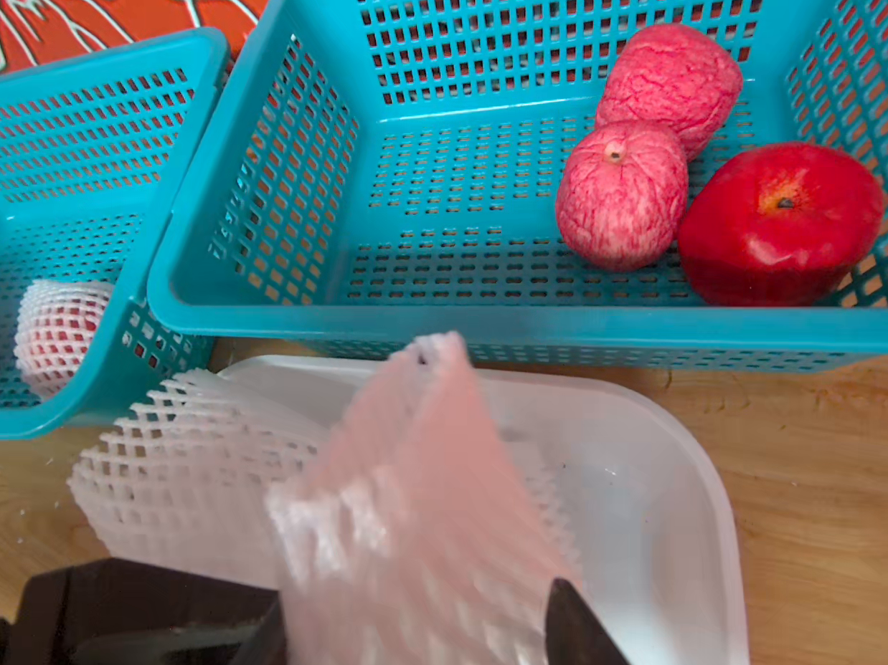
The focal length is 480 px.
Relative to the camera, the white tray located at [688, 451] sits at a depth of 0.175 meters.
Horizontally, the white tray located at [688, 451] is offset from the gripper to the right.
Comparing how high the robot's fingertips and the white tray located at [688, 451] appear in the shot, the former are lower.
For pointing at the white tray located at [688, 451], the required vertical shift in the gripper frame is down.
